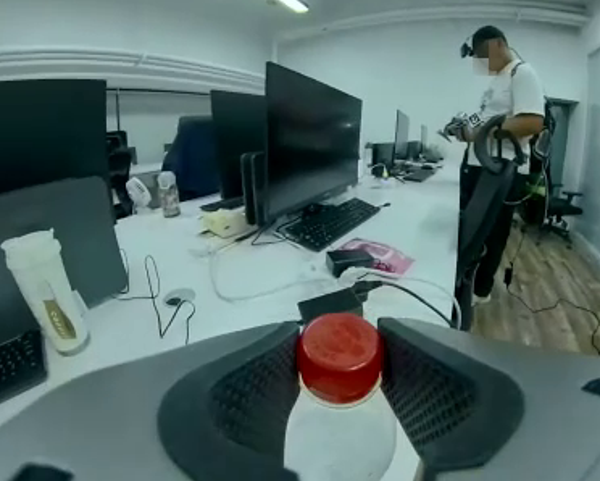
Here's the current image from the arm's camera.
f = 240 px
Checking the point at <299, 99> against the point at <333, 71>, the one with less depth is the point at <299, 99>.
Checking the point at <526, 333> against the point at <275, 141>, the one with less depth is the point at <275, 141>.
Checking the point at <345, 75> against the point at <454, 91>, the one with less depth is the point at <454, 91>.
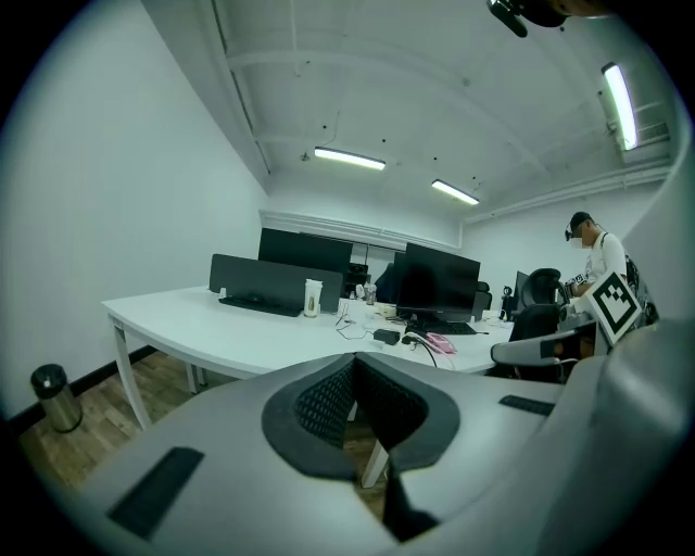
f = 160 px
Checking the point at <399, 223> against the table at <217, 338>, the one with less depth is the table at <217, 338>.
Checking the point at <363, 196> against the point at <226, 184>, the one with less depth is the point at <226, 184>.
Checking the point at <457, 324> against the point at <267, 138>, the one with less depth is the point at <457, 324>.
